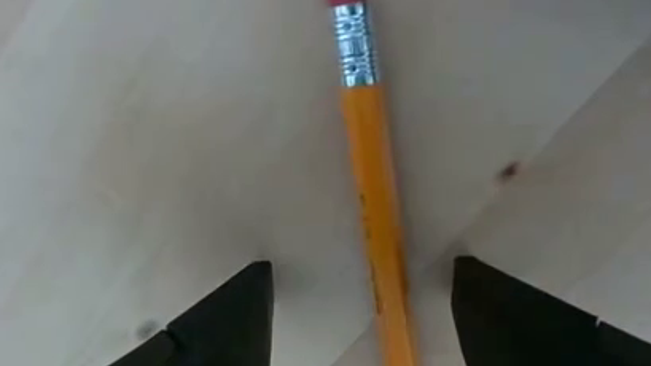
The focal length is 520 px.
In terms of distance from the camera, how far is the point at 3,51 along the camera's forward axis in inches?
3.65

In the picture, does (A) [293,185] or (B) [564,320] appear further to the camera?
(A) [293,185]

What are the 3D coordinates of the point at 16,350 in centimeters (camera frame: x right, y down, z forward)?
(-6.9, 3.7, 11.2)

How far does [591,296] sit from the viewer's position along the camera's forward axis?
0.108 metres

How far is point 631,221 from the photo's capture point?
0.338 feet

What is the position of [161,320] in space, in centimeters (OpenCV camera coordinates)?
(-3.5, 3.0, 10.9)

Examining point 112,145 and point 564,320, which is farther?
point 112,145

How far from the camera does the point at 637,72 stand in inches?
3.72

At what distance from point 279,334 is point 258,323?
0.025 meters

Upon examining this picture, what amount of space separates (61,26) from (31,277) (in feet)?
0.173

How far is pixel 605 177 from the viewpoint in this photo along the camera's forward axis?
100 mm

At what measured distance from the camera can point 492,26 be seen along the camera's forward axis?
9.2 centimetres

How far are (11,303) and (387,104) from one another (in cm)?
9.0

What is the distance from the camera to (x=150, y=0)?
9.0 centimetres

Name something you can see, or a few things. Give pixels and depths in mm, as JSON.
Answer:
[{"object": "orange pencil", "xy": [371, 214], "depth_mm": 101}]

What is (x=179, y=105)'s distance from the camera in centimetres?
9.6
